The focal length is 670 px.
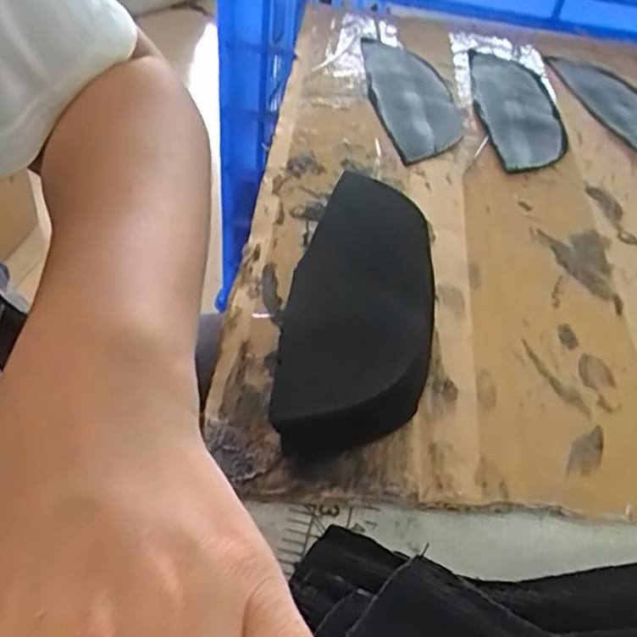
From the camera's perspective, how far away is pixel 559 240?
0.289 m

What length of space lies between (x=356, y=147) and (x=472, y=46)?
153 mm

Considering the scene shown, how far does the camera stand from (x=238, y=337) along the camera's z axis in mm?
235

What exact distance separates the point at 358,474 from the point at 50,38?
8.14 inches

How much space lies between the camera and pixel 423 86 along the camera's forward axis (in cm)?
39.2

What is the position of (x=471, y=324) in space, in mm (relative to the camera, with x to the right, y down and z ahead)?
(57, 2, 250)

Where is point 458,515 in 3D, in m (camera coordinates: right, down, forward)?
(0.041, 0.058, 0.196)

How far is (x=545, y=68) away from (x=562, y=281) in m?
0.222

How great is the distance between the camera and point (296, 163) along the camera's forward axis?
1.046ft

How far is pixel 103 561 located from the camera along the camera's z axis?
136mm

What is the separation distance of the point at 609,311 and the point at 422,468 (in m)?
0.113

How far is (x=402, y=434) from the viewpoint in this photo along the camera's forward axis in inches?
8.29

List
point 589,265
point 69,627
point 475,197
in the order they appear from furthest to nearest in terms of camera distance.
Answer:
point 475,197 > point 589,265 > point 69,627

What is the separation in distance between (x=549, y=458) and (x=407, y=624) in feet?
0.275

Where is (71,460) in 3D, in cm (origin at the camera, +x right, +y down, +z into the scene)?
(-5.6, 3.2, 15.2)

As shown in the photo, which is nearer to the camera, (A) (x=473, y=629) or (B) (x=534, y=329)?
(A) (x=473, y=629)

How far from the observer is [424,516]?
0.196 meters

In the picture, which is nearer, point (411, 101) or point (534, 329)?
point (534, 329)

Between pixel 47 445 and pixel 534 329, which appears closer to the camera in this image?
pixel 47 445

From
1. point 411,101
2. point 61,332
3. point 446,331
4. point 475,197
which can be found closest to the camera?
point 61,332

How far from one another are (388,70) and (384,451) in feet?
0.900

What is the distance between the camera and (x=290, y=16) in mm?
532

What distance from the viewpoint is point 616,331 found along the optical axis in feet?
0.820
